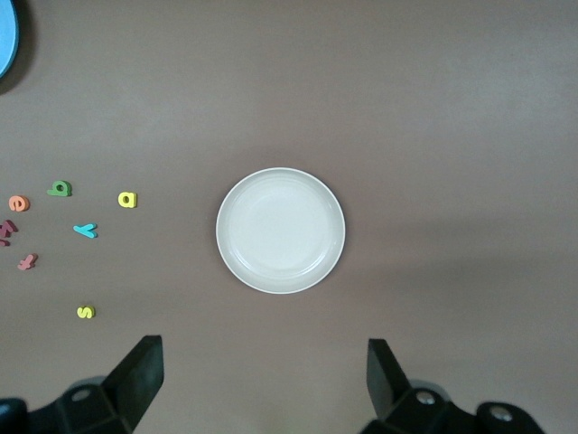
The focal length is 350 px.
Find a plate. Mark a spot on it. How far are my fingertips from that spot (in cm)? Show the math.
Where the fingertips would meet: pixel (268, 345), depth ≈ 16.4 cm
Plate: pixel (280, 221), depth ≈ 55.6 cm
Forward = object depth - fingertip depth = 55.6 - 16.4 = 39.2 cm
Right of the fingertips ≈ -0.6 cm
Down from the fingertips ≈ -5.6 cm
Distance = √(forward² + right² + down²) = √(39.2² + (-0.6)² + (-5.6)²) = 39.6 cm
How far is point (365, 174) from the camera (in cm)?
54.7
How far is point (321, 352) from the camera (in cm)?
60.2
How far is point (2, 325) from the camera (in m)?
0.602
